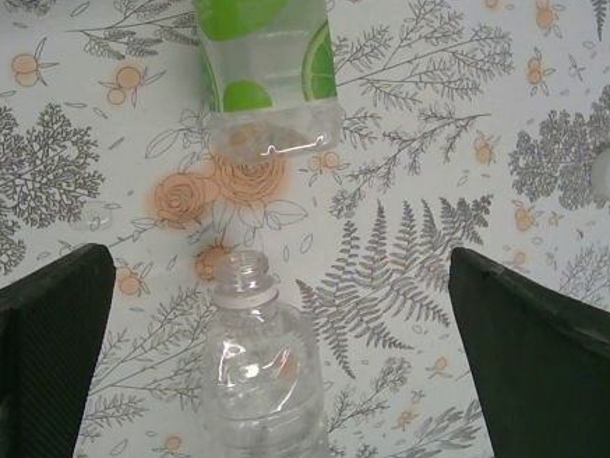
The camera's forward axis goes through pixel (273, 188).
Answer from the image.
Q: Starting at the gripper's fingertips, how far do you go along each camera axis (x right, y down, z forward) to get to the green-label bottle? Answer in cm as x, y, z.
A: (-0.8, -9.5, 8.0)
